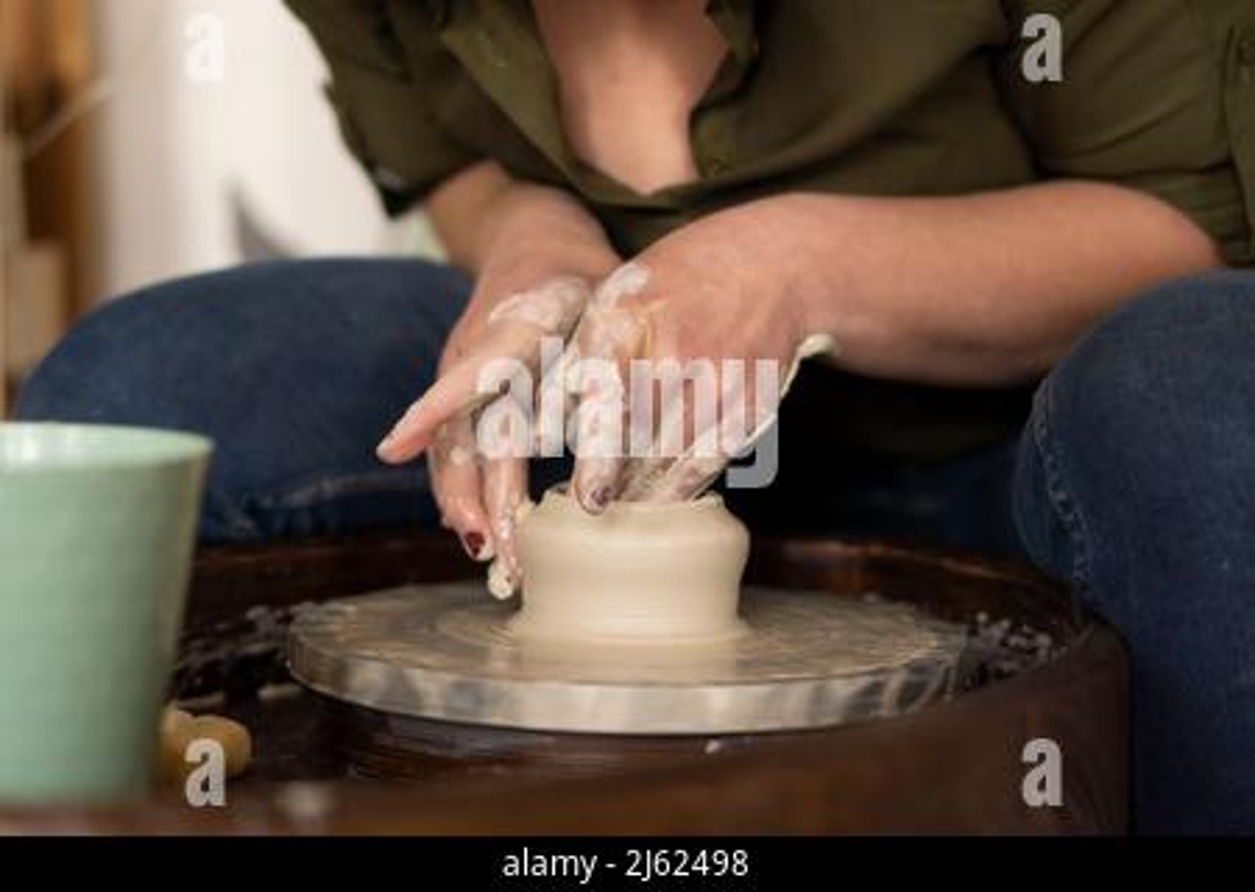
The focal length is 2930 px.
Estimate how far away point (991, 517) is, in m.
1.711
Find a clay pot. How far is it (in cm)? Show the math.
Location: (631, 572)
Endpoints: (525, 572), (743, 570)
Size in pixels = sqrt((743 - 525)^2 + (572 - 570)^2) = 218 px
Real size ≈ 9.8 cm
Depth = focal length * real size / size in pixels = 2930 * 9.8 / 218 = 131.7 cm
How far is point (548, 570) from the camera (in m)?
1.329
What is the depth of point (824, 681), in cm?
123.5
